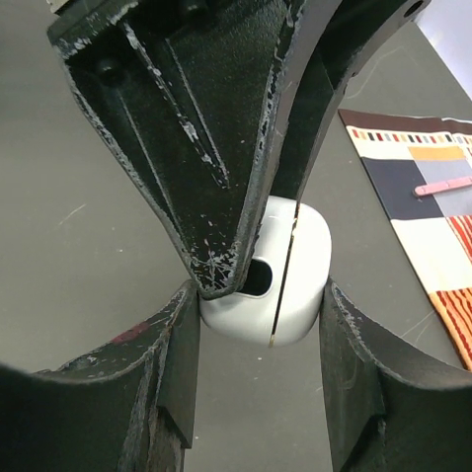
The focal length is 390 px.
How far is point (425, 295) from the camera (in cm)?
39.9
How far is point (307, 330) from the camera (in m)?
0.136
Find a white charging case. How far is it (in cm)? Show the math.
Location: (242, 314)
Endpoints: (239, 337), (321, 215)
Span in pixels = sqrt((321 - 239)^2 + (337 - 215)^2) = 147 px
Actual span ≈ 5.1 cm
Distance from the camera = focal length * actual span / span in pixels = 390 * 5.1 / 147 = 13.5 cm
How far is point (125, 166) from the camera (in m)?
0.115
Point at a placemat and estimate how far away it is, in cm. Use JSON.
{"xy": [407, 151], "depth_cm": 51.9}
